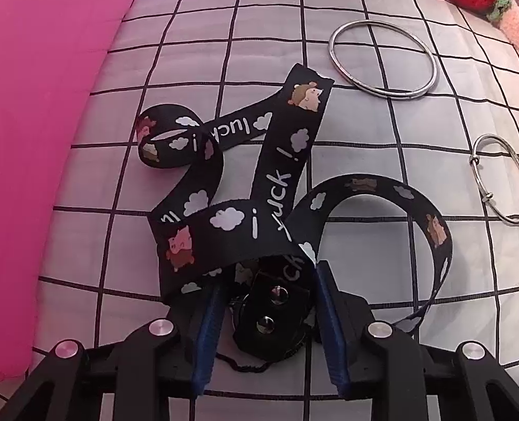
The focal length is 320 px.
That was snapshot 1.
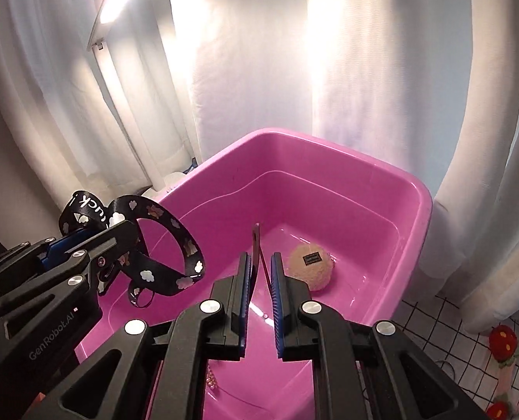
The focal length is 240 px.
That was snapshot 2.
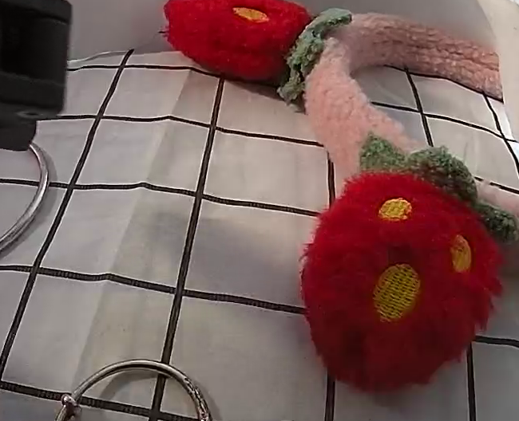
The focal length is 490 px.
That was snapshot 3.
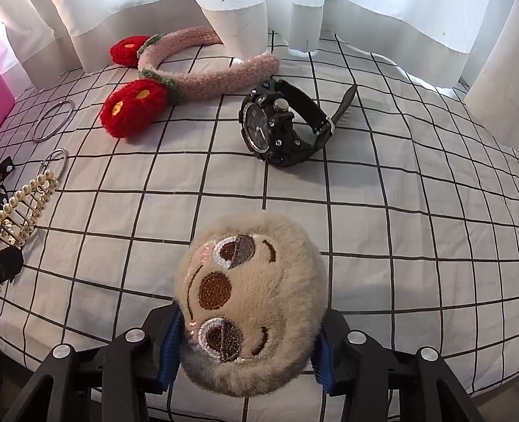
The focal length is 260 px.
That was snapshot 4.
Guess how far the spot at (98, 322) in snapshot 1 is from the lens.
128 mm from the camera.

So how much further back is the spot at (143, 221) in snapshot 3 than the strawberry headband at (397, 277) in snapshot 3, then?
44 mm more distance.

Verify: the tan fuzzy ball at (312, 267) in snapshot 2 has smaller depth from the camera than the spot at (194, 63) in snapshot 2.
no

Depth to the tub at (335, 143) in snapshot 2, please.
Roughly 291 mm from the viewpoint.

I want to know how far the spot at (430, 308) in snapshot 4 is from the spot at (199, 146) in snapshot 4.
It's about 227 mm.

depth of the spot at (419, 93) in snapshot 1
160 mm.

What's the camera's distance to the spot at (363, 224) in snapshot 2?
Roughly 291 mm from the viewpoint.

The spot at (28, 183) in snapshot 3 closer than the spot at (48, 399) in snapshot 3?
no

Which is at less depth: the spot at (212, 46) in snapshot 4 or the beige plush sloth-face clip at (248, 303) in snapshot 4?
The beige plush sloth-face clip at (248, 303) in snapshot 4, it seems.

